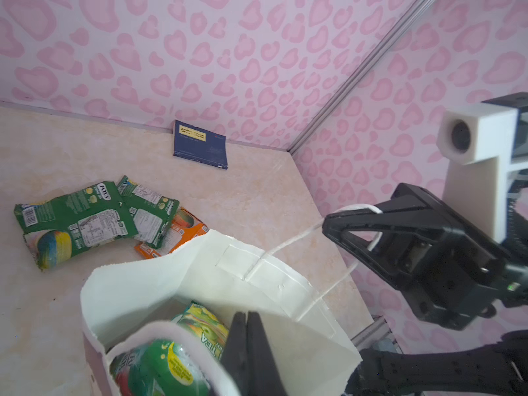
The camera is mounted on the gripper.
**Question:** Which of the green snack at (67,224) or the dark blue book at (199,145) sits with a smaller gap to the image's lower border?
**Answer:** the green snack

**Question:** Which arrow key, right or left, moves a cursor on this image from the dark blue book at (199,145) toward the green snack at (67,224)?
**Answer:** left

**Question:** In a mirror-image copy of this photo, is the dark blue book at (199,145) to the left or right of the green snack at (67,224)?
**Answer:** left

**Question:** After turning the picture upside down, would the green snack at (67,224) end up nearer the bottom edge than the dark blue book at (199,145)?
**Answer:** no

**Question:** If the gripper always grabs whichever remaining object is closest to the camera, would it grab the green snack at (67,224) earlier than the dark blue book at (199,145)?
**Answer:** yes

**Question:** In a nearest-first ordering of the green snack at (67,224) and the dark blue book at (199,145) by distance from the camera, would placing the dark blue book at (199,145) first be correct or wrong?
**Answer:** wrong

